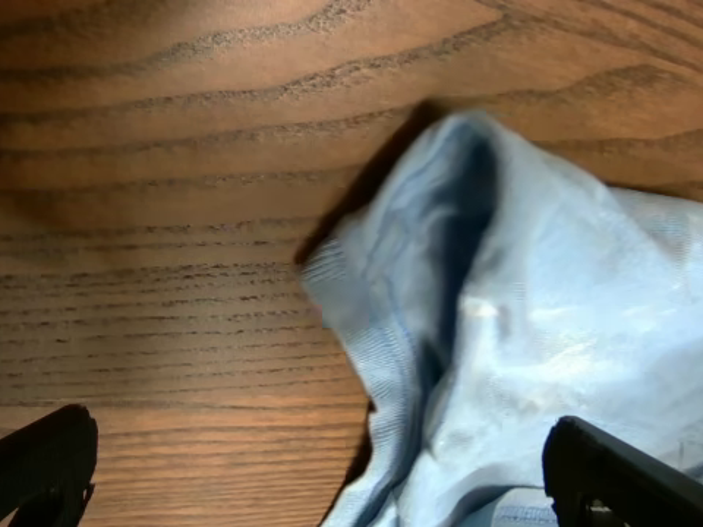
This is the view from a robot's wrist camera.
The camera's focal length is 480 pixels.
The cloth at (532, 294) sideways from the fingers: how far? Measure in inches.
My estimate is 2.5 inches to the right.
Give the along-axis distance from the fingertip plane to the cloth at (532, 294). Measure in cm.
About 5.4 centimetres, forward only.
